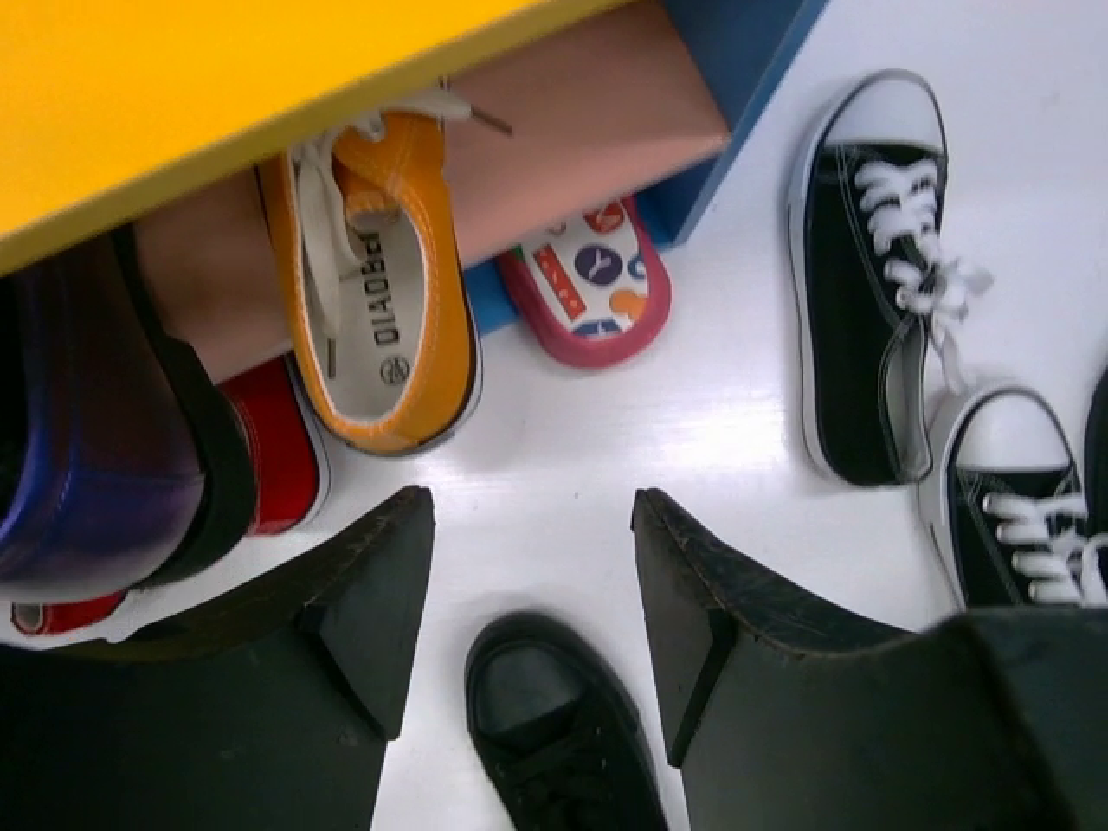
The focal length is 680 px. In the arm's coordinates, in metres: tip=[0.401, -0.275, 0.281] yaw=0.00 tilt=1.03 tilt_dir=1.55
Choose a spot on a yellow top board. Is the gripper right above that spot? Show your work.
Yellow top board: at (135, 99)
Where the gripper would land: (533, 512)
Error right in the picture ≈ -0.086 m
Error up in the picture ≈ 0.086 m
Picture right, in the arm's axes = (cos(yaw), sin(yaw)) = (cos(0.00), sin(0.00)) = (1.000, 0.000)
Picture up, in the arm's axes = (-sin(yaw), cos(yaw)) = (0.000, 1.000)
Move = error right × picture right + error up × picture up = -0.086 × (1.000, 0.000) + 0.086 × (0.000, 1.000) = (-0.086, 0.086) m
Target = tip + move = (0.401, -0.275) + (-0.086, 0.086) = (0.315, -0.189) m
Length of the move = √((-0.086)² + 0.086²) = 0.122 m
Lined up (within 0.02 m)? 0.122 ≥ 0.02, so no
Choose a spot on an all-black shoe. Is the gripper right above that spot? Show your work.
All-black shoe: at (560, 743)
Where the gripper would land: (533, 512)
Error right in the picture ≈ 0.014 m
Error up in the picture ≈ -0.120 m
Picture right, in the arm's axes = (cos(yaw), sin(yaw)) = (cos(0.00), sin(0.00)) = (1.000, 0.000)
Picture up, in the arm's axes = (-sin(yaw), cos(yaw)) = (0.000, 1.000)
Move = error right × picture right + error up × picture up = 0.014 × (1.000, 0.000) + (-0.120) × (0.000, 1.000) = (0.014, -0.120) m
Target = tip + move = (0.401, -0.275) + (0.014, -0.120) = (0.415, -0.395) m
Length of the move = √(0.014² + (-0.120)²) = 0.121 m
Lined up (within 0.02 m)? 0.121 ≥ 0.02, so no
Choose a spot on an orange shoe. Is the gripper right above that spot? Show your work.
Orange shoe: at (386, 347)
Where the gripper would land: (533, 512)
Error right in the picture ≈ -0.056 m
Error up in the picture ≈ 0.061 m
Picture right, in the arm's axes = (cos(yaw), sin(yaw)) = (cos(0.00), sin(0.00)) = (1.000, 0.000)
Picture up, in the arm's axes = (-sin(yaw), cos(yaw)) = (0.000, 1.000)
Move = error right × picture right + error up × picture up = -0.056 × (1.000, 0.000) + 0.061 × (0.000, 1.000) = (-0.056, 0.061) m
Target = tip + move = (0.401, -0.275) + (-0.056, 0.061) = (0.345, -0.214) m
Length of the move = √((-0.056)² + 0.061²) = 0.083 m
Lined up (within 0.02 m)? 0.083 ≥ 0.02, so no
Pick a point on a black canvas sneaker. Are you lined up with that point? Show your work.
Black canvas sneaker: at (883, 293)
Where the gripper would land: (533, 512)
Error right in the picture ≈ 0.187 m
Error up in the picture ≈ 0.116 m
Picture right, in the arm's axes = (cos(yaw), sin(yaw)) = (cos(0.00), sin(0.00)) = (1.000, 0.000)
Picture up, in the arm's axes = (-sin(yaw), cos(yaw)) = (0.000, 1.000)
Move = error right × picture right + error up × picture up = 0.187 × (1.000, 0.000) + 0.116 × (0.000, 1.000) = (0.187, 0.116) m
Target = tip + move = (0.401, -0.275) + (0.187, 0.116) = (0.588, -0.159) m
Length of the move = √(0.187² + 0.116²) = 0.220 m
Lined up (within 0.02 m)? 0.220 ≥ 0.02, so no
